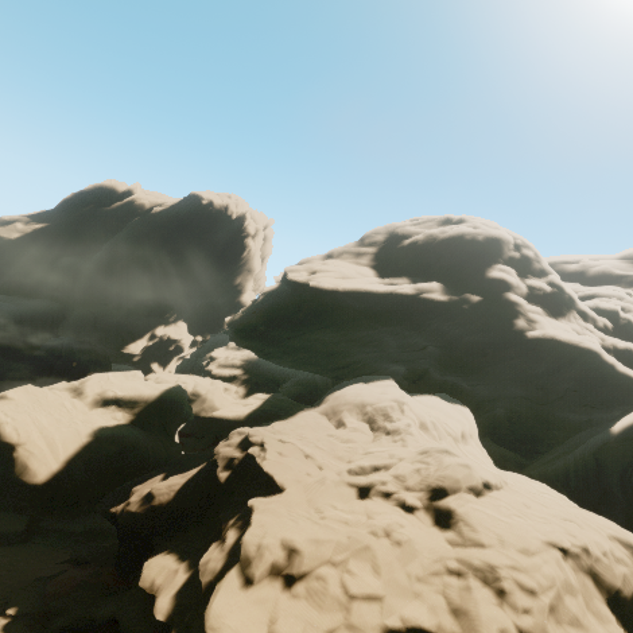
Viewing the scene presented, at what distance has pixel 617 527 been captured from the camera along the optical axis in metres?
15.8

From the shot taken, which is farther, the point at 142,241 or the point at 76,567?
the point at 142,241

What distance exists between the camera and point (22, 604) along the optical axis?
637 inches

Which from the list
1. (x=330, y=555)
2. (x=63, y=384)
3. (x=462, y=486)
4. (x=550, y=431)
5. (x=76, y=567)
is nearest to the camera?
(x=330, y=555)

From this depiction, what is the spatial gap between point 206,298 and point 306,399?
33885 millimetres

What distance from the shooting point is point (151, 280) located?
188 feet

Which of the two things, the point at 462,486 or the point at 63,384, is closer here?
the point at 462,486

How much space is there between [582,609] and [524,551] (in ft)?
6.14

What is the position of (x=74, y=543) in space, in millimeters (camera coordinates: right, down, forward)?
(-12510, 11592, 23258)

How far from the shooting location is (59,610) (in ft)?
51.8

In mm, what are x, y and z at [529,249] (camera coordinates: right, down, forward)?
(20191, -6466, 40660)

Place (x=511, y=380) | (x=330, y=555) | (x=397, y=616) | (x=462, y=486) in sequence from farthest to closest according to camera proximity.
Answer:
(x=511, y=380) > (x=462, y=486) > (x=330, y=555) > (x=397, y=616)

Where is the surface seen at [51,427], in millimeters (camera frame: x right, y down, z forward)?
(-16542, 6807, 27428)

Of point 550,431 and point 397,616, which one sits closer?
point 397,616

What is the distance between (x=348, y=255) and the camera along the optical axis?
36.0m

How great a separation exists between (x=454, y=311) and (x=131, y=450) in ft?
78.5

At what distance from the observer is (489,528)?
531 inches

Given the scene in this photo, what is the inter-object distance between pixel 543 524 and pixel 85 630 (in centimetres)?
1512

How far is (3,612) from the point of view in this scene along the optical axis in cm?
1598

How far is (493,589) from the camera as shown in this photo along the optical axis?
465 inches

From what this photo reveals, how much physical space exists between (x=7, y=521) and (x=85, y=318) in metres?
33.9

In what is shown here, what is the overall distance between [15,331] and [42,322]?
3.35 m

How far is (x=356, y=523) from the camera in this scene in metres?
13.9
